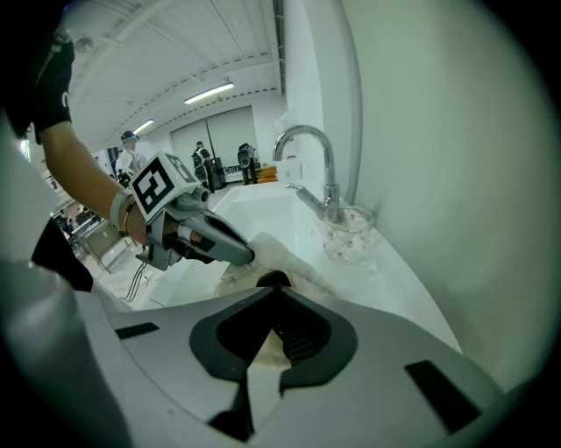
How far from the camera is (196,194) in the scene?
0.174m

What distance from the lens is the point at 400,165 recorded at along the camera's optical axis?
0.278 metres

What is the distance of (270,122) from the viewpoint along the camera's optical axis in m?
3.711

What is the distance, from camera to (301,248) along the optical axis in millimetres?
460

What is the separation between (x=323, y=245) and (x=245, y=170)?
3899 millimetres

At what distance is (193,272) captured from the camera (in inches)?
10.77

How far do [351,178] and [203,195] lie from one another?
1.992 feet

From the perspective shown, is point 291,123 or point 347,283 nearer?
point 347,283

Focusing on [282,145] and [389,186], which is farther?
[389,186]

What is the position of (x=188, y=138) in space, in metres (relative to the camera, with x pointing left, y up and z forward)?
(3.573, 3.239, 3.920)

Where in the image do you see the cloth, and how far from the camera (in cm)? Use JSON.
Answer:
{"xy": [279, 252], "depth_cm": 18.8}

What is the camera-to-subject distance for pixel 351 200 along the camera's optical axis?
61.5 cm

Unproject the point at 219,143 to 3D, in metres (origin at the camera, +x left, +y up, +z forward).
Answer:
(2.279, 2.924, 4.182)

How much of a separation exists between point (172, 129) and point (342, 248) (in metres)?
6.818

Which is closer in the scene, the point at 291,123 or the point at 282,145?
the point at 282,145

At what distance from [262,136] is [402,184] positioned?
4.761m

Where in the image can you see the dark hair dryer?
[273,280]

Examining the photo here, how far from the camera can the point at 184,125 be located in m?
3.675

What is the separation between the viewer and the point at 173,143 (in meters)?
3.953
